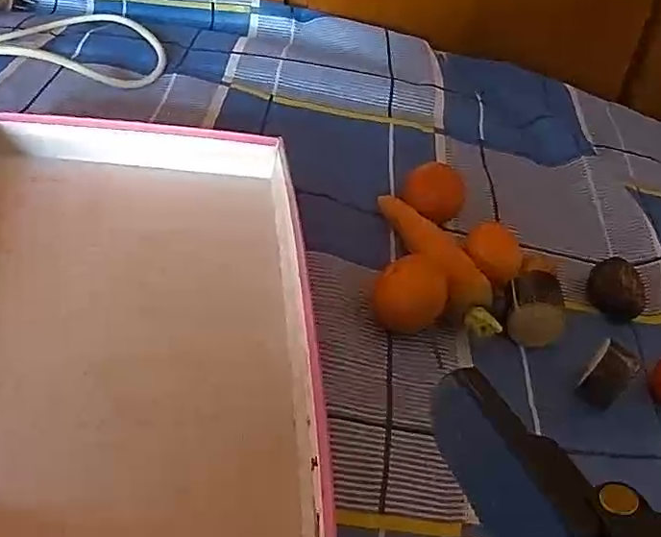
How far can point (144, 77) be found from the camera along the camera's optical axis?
16.69 inches

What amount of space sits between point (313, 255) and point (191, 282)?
0.075 m

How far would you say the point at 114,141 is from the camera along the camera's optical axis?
335 millimetres

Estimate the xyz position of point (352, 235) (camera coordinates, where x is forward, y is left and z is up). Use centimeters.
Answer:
(35.6, -1.3, 1.9)

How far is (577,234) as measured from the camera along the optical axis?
0.411 meters

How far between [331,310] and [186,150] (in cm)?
13.4

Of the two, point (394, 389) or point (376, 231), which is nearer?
point (394, 389)

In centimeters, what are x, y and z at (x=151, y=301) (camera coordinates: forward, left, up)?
(27.9, 8.7, -1.7)

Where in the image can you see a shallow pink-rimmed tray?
(291, 218)

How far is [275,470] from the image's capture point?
0.234m

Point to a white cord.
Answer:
(89,74)

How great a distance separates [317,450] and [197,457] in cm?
5.0

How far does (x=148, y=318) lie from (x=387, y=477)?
13.3 cm

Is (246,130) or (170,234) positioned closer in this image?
(170,234)

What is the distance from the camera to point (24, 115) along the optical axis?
1.036 ft

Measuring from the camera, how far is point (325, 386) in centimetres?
27.3

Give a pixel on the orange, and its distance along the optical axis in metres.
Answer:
(408, 292), 0.293 metres

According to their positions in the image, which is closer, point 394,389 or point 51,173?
point 394,389

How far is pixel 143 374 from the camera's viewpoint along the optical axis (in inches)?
9.81

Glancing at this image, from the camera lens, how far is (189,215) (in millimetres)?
326
